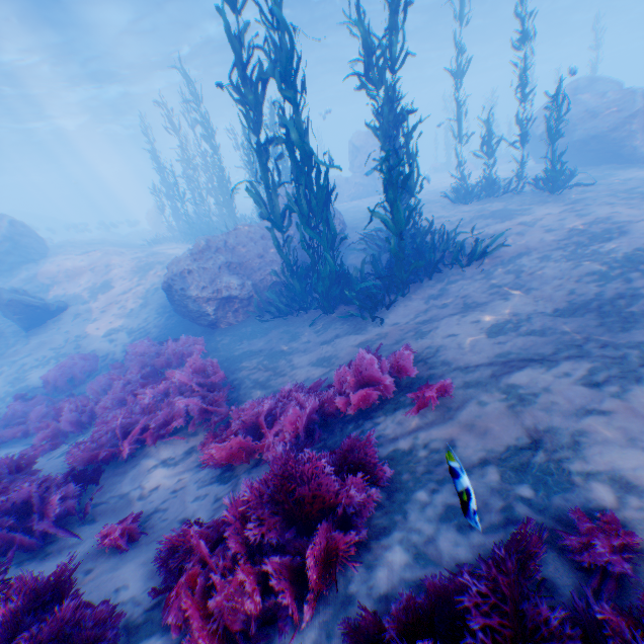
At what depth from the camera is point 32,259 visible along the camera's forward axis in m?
17.1

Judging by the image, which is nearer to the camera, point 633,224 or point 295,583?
point 295,583

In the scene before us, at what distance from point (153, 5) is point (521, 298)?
2565 centimetres

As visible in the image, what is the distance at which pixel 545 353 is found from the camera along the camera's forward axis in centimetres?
363

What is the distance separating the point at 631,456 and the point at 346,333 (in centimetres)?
491

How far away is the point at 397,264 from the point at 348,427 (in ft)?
13.6

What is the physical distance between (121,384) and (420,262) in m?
6.72

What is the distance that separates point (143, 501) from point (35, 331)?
40.9ft

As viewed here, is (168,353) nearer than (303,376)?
No

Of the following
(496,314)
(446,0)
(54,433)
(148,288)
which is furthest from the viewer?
(446,0)

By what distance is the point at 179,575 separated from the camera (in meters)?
2.22

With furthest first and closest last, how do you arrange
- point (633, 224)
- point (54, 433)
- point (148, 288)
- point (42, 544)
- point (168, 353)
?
1. point (148, 288)
2. point (168, 353)
3. point (54, 433)
4. point (633, 224)
5. point (42, 544)

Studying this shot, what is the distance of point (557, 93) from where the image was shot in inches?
342

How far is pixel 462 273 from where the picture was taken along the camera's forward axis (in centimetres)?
686

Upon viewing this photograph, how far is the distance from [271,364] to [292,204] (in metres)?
3.43

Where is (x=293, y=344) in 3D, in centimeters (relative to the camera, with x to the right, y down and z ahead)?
(-65, 51, 724)

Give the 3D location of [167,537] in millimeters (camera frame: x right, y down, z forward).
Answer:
(-1115, 1553, 2341)

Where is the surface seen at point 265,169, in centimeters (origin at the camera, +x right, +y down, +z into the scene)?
(-126, -341, 725)

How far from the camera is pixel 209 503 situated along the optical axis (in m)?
3.35

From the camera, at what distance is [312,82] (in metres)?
38.8

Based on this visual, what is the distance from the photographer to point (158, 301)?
11.9 metres

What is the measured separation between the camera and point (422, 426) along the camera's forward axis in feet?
10.6

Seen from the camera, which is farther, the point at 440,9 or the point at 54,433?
the point at 440,9
